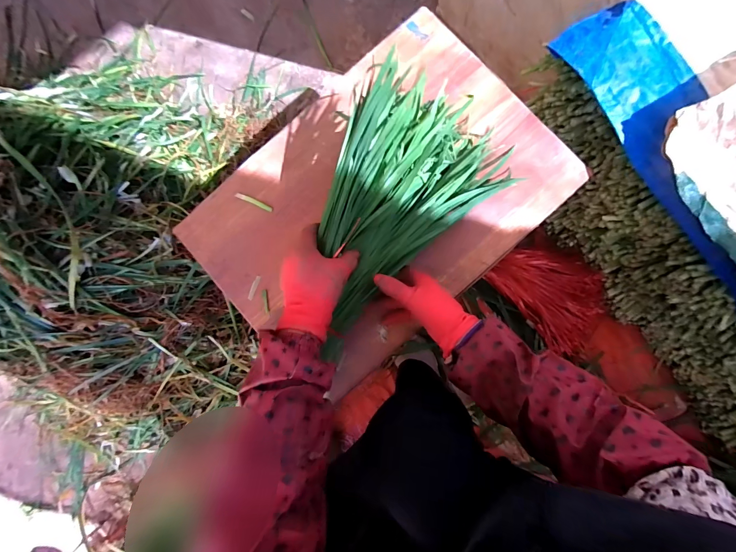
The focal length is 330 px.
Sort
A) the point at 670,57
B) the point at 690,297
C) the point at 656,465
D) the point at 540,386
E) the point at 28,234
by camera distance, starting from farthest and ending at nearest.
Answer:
the point at 28,234
the point at 690,297
the point at 670,57
the point at 540,386
the point at 656,465

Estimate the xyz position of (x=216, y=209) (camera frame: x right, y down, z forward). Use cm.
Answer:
(-24.3, -10.7, 52.5)

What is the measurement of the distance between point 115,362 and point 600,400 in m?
0.826

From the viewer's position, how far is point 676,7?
463mm

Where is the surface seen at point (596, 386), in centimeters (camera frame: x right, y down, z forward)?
(23.9, 11.5, 34.2)

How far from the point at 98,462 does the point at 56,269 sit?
51.3 centimetres

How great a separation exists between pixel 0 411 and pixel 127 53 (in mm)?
965

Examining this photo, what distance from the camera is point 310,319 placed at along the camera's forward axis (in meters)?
0.358

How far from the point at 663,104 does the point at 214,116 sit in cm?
89.0

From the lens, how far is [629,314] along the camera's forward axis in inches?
26.96

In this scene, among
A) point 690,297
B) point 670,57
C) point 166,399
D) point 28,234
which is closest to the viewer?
point 670,57

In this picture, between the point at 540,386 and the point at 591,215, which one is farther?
the point at 591,215

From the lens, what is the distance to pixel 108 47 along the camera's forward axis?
86.9 cm

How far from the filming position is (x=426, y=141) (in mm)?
424

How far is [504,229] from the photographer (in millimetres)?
497

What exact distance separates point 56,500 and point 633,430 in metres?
1.168

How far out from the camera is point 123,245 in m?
0.628

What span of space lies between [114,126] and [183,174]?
161 millimetres

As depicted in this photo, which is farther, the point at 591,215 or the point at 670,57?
the point at 591,215

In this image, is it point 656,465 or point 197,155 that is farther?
point 197,155

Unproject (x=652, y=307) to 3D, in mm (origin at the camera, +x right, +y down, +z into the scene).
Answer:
(554, 61, 639)

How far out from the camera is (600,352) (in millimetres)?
705

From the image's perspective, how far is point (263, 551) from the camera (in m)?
0.256
